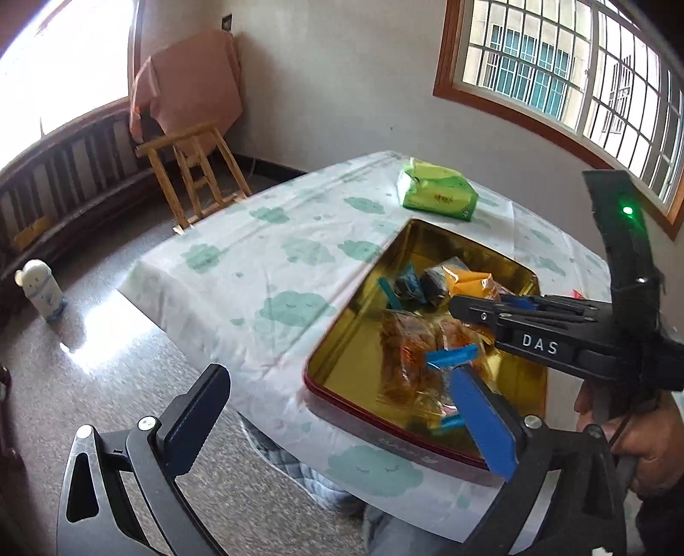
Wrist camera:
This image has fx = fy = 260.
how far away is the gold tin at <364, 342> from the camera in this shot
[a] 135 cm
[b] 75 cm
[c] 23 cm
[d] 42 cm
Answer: [c]
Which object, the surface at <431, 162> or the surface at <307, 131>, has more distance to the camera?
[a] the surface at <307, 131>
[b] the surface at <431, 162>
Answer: [a]
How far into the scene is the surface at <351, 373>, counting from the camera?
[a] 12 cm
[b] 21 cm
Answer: [b]
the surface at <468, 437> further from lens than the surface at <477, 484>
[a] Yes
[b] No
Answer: [a]
